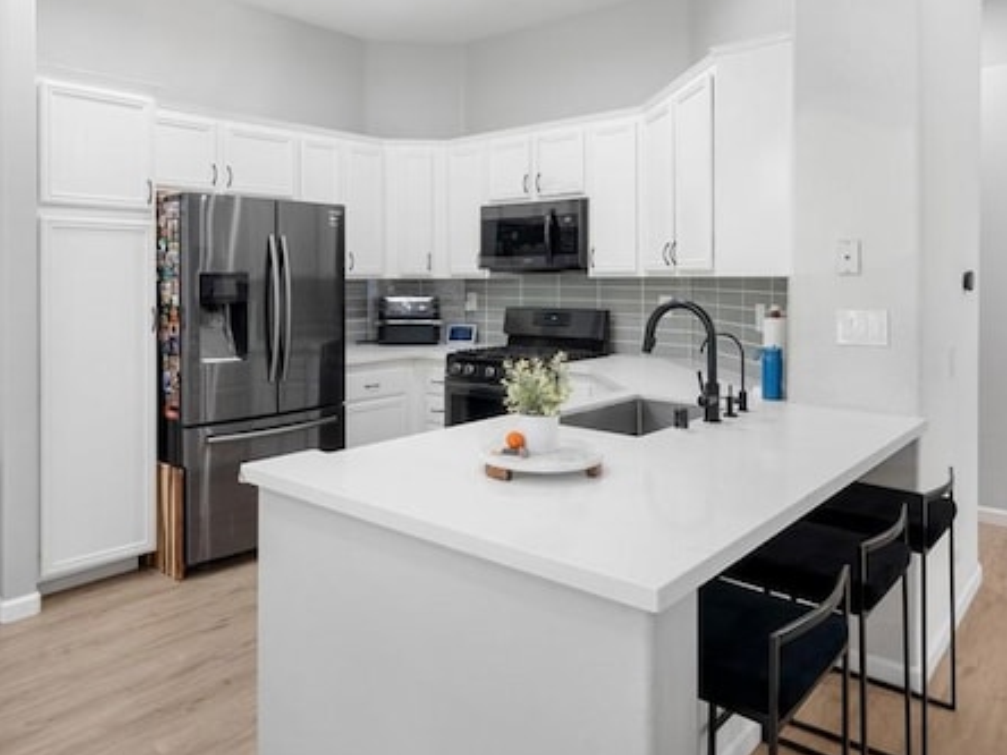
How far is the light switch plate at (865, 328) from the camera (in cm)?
262.3
